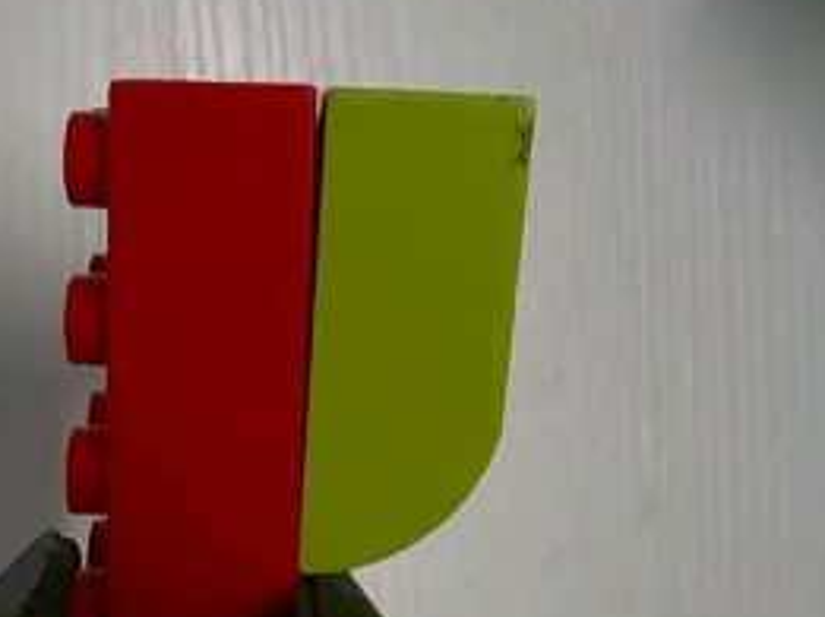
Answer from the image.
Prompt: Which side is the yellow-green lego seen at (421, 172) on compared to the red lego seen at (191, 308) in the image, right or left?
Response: Right

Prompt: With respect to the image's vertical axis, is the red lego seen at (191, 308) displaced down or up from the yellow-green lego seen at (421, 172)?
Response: Down

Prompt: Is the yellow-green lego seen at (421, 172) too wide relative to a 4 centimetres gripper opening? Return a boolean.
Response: False

